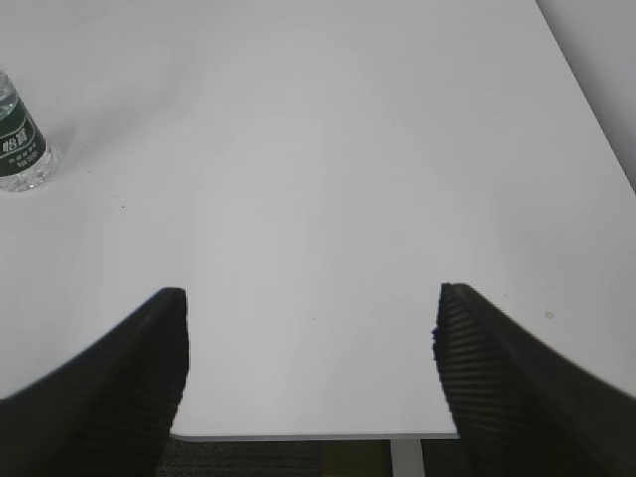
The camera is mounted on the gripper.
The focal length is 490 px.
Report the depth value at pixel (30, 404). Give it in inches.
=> Pixel (30, 404) lies at roughly 2.8 inches from the camera.
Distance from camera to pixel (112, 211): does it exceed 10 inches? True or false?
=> True.
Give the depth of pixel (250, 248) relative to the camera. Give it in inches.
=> Along the camera's viewing axis, pixel (250, 248) is 16.4 inches out.
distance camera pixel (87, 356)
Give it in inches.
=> Pixel (87, 356) is at a depth of 3.4 inches.
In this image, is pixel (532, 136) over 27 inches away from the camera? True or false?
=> False.
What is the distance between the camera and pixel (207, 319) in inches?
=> In this image, the depth of pixel (207, 319) is roughly 14.8 inches.
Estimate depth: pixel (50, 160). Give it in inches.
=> Pixel (50, 160) has a depth from the camera of 17.7 inches.
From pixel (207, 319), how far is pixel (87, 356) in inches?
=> Straight-line distance, pixel (207, 319) to pixel (87, 356): 11.8 inches.
